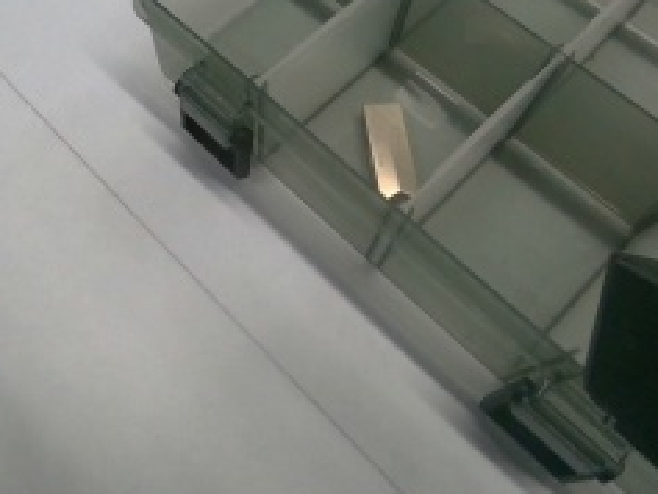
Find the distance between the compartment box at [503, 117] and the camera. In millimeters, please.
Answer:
Looks like 161 mm.
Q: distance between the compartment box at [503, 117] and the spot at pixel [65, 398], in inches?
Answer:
My estimate is 5.5 in.
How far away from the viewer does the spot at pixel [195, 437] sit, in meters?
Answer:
It's about 0.160 m away.
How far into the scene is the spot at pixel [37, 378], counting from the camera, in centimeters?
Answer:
That's 16.1 cm.
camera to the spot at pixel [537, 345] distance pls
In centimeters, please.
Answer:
Approximately 14.0 cm.
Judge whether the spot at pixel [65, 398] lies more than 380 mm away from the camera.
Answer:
Nope.
